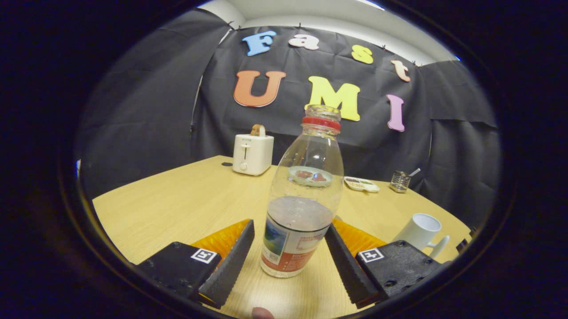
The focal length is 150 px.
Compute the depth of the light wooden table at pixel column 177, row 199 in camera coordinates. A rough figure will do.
26 cm
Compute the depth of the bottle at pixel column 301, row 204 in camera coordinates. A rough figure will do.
10 cm
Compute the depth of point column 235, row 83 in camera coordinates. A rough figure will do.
74 cm
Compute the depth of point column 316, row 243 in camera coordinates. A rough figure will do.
11 cm
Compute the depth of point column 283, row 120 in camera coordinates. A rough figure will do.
76 cm
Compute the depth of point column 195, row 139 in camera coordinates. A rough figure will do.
81 cm
